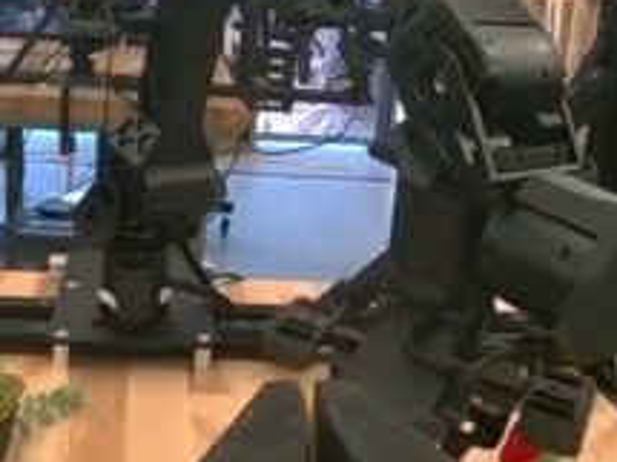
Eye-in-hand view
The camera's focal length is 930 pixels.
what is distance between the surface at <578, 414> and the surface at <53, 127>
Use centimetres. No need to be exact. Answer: 150 centimetres
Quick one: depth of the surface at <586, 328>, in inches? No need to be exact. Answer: 16 inches
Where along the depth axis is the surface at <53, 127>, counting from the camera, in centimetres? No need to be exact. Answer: 181 centimetres
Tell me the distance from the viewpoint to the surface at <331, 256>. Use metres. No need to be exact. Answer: 3.20 metres
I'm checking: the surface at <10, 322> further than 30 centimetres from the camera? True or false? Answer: true
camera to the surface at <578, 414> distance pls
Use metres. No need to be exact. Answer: 0.49 metres
